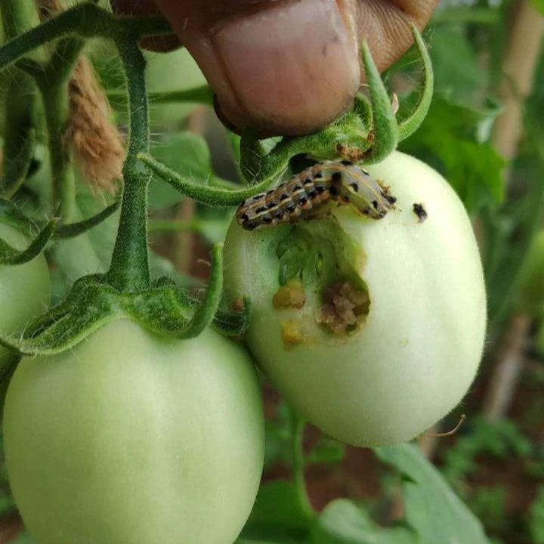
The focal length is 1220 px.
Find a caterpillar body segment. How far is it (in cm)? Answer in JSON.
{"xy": [316, 196], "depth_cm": 17.4}
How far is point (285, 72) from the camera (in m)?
0.187
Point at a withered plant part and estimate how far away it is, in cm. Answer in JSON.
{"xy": [93, 130], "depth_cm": 22.0}
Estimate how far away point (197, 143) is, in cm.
28.6
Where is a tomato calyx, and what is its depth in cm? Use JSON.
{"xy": [346, 131], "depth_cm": 18.4}
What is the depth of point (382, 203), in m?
0.175
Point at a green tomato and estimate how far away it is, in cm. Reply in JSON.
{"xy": [383, 302], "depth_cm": 17.5}
